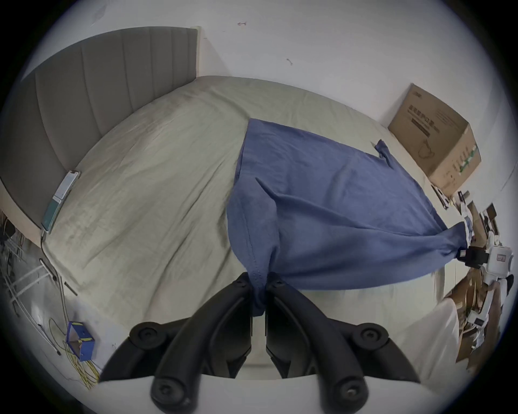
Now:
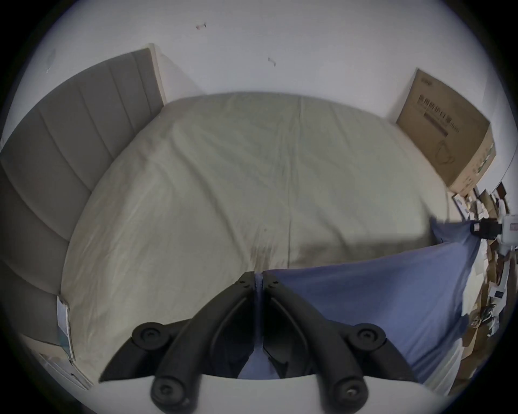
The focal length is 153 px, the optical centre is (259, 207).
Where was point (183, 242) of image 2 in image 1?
[221, 127]
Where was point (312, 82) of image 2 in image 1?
[318, 82]
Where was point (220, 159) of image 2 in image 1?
[247, 104]
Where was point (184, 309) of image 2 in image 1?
[215, 152]
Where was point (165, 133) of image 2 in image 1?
[203, 89]
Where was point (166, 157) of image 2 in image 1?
[207, 98]
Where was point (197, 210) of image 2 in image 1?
[232, 118]
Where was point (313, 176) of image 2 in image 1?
[307, 122]
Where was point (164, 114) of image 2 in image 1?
[198, 81]
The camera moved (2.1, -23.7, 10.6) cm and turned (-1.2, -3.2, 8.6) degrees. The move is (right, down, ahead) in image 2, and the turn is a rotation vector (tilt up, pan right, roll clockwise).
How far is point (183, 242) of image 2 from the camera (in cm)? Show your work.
Match in image 1: (221, 127)
Lens distortion: too large to triangulate
Depth ≈ 21.9 cm
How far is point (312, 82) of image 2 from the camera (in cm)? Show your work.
Match in image 1: (318, 82)
Lens distortion: too large to triangulate
Depth ≈ 59.7 cm
